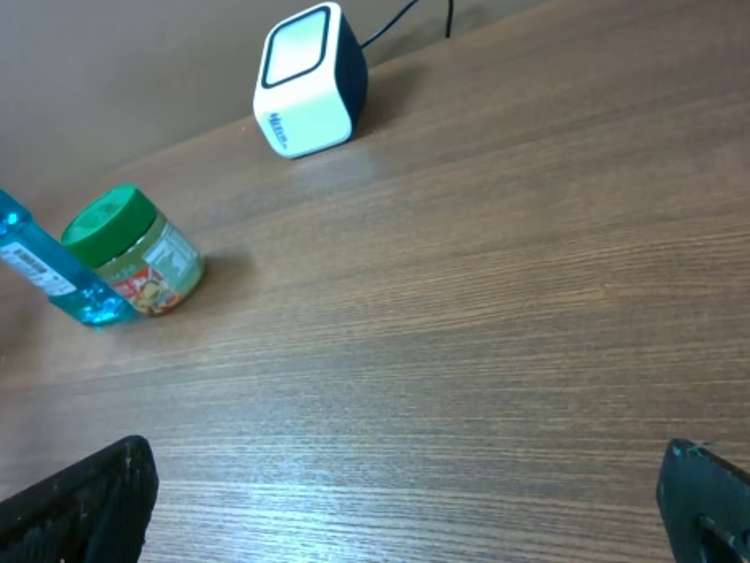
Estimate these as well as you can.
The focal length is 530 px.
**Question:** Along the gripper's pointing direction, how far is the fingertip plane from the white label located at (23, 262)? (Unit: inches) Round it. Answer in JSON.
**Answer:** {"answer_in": 11}

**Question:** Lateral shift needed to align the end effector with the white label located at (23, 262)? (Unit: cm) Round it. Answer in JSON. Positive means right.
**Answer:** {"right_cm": -29}

